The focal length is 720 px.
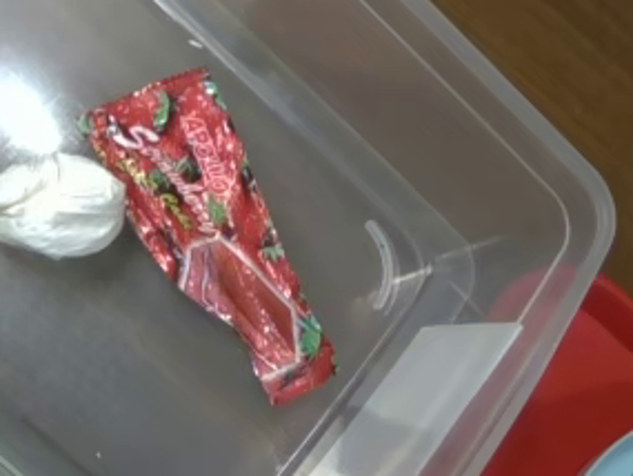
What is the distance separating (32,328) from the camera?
0.264 m

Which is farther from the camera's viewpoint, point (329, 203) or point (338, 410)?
point (329, 203)

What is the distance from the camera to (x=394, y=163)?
315 millimetres

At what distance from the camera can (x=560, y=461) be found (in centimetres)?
32.6

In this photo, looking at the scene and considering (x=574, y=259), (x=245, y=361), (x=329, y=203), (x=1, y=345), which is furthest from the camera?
(x=329, y=203)

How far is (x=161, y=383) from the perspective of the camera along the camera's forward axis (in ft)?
0.901

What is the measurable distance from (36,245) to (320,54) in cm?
13.0

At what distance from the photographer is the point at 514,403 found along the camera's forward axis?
208mm

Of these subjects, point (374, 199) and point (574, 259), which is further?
point (374, 199)

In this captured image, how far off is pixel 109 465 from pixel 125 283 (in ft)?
0.226

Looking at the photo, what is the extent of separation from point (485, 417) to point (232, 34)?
0.193 meters

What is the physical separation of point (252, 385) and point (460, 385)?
0.092 metres

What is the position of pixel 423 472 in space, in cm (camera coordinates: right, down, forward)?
(3.0, 6.7, 20.5)

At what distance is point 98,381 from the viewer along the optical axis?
0.267 m

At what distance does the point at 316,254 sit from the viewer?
30.7cm

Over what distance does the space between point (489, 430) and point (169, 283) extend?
0.138 m

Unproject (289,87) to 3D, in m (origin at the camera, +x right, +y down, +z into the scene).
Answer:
(-0.012, -0.065, 0.315)

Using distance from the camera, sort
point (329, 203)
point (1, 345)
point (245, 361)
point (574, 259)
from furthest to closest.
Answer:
point (329, 203) > point (245, 361) > point (1, 345) > point (574, 259)

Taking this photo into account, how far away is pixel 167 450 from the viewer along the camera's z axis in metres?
0.270

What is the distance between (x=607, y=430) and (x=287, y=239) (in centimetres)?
17.4

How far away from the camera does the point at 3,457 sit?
0.537ft

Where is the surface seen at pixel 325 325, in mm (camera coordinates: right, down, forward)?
(3, 37, 302)

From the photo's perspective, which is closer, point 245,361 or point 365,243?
point 245,361
